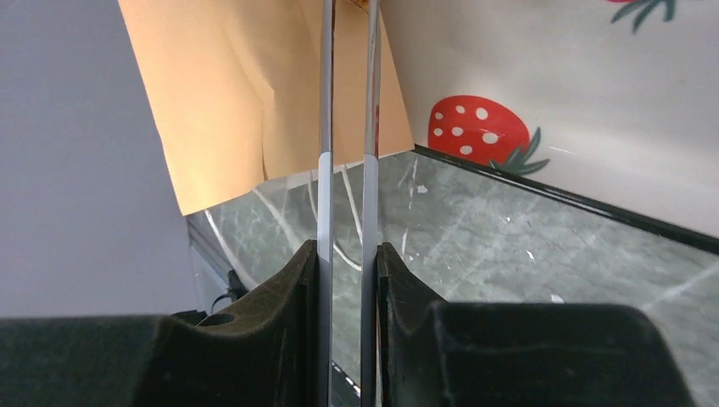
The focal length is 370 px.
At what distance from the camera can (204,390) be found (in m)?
0.047

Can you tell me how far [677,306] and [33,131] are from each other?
2.371 ft

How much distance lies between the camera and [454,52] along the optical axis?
0.222 m

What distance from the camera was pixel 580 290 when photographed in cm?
20.4

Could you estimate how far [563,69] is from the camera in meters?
0.181

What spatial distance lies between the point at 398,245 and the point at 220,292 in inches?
19.76

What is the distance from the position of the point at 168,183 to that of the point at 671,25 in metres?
0.715

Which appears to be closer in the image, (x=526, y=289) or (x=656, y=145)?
(x=656, y=145)

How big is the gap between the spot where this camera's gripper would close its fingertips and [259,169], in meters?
0.105

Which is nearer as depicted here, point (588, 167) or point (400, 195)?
point (588, 167)

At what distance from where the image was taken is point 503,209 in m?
0.226

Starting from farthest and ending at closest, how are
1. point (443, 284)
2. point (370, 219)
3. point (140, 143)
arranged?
1. point (140, 143)
2. point (443, 284)
3. point (370, 219)

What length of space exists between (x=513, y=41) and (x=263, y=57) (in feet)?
0.450

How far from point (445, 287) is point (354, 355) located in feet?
0.565

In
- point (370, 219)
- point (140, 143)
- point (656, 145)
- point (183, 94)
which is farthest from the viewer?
point (140, 143)

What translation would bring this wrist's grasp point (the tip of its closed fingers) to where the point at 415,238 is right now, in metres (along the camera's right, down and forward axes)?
(0.044, 0.010, 0.138)

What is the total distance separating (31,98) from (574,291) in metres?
0.677

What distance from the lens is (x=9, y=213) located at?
530 mm

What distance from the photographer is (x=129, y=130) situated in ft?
1.948

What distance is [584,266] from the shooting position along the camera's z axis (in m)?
0.199

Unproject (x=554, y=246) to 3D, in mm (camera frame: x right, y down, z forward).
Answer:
(107, 25, 208)

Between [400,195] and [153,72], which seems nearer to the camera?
[153,72]

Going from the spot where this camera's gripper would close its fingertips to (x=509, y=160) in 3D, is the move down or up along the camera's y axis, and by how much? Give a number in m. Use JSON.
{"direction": "up", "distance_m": 0.042}

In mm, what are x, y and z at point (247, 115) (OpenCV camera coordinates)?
(-72, -52, 221)

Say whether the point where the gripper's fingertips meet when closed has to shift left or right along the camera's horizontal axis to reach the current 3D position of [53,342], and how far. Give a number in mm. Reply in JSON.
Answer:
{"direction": "left", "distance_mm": 22}

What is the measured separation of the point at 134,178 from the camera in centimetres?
62.8

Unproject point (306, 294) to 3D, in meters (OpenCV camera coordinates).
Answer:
(-0.016, 0.025, 0.101)
